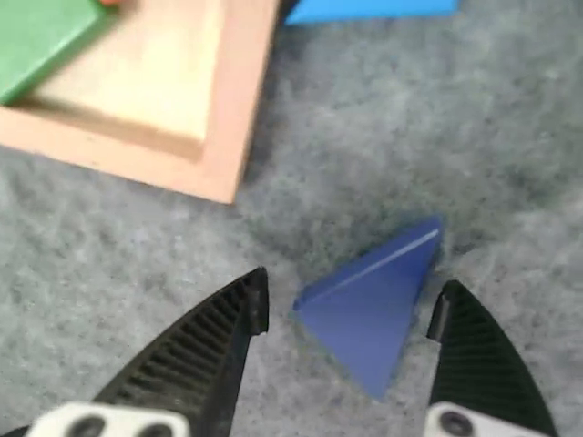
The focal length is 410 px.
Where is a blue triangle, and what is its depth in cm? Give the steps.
Position in the image: (357, 309)
Endpoints: (324, 278), (413, 310)
Apparent size = sqrt((413 - 324)**2 + (310 - 278)**2) = 95 px
Real size ~ 2.9 cm
Distance from the camera = focal length * real size / apparent size = 410 * 2.9 / 95 = 12.5 cm
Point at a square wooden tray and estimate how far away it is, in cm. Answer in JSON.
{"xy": [152, 106], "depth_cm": 10.6}
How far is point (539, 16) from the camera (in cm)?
9.4
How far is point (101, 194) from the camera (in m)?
0.12
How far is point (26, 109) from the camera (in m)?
0.10
